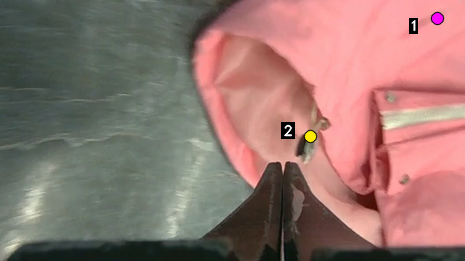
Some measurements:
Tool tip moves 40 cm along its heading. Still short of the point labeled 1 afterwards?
No
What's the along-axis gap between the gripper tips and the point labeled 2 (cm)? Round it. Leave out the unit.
7
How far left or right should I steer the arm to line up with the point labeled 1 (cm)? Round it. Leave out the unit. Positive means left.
-13
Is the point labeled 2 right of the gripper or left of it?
right
